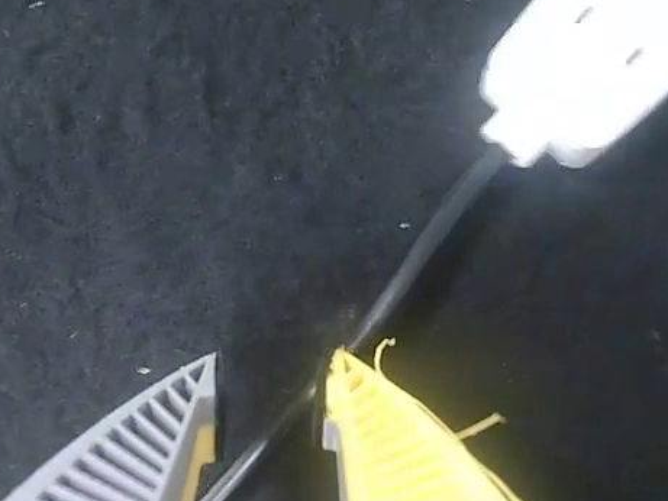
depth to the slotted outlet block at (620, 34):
13.4 centimeters
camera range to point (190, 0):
15.7 centimeters
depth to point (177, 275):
14.4 centimeters
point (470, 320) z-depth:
13.8 centimeters
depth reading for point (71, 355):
14.3 centimeters
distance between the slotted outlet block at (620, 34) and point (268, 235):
8.0 centimeters
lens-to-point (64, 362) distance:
14.2 centimeters
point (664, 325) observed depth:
13.5 centimeters
